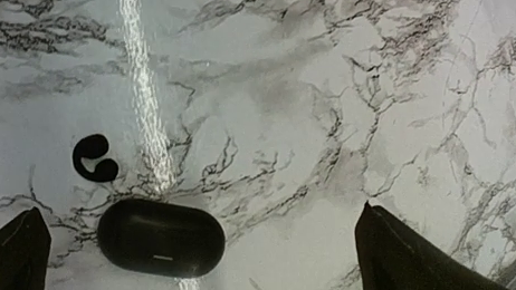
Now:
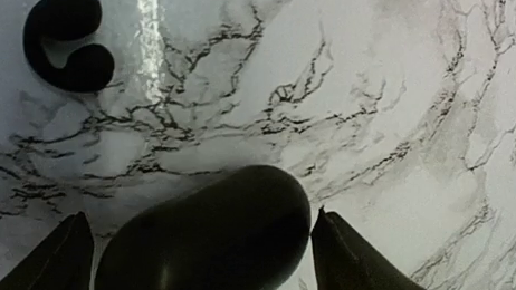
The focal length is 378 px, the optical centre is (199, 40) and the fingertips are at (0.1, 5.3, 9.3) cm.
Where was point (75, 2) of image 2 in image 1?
[95, 141]
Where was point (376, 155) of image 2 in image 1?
[281, 196]
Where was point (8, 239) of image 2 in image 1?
[73, 266]
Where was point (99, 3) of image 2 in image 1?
[107, 139]
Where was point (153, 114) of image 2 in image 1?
[141, 189]
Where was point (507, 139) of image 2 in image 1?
[408, 169]
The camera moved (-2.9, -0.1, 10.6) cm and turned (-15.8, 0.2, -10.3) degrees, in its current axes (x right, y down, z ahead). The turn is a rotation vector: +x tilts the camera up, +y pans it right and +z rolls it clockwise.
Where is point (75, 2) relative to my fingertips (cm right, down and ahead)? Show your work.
In image 1: (95, 141)
Lens distortion: too large to triangulate
Estimated depth ≈ 8.9 cm
Right of the camera = (x − centre x) × depth / focal length = (75 − 199) × 8.9 / 378 = -2.9 cm
Down from the camera = (y − centre y) × depth / focal length = (2 − 40) × 8.9 / 378 = -0.9 cm
Offset = (right, down, depth) − fingertips = (-2.9, -0.9, 8.9) − (0.1, 5.3, 9.3) = (-3.0, -6.2, -0.4) cm
Between the fingers? no
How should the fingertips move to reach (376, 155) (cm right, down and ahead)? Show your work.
In image 1: (281, 196)
Lens distortion: too large to triangulate
Estimated depth ≈ 12.6 cm
Right of the camera ≈ 6.6 cm
Down from the camera ≈ 4.3 cm
Offset = (right, down, depth) − fingertips = (6.6, 4.3, 12.6) − (0.1, 5.3, 9.3) = (6.5, -1.0, 3.3) cm
Between the fingers? no
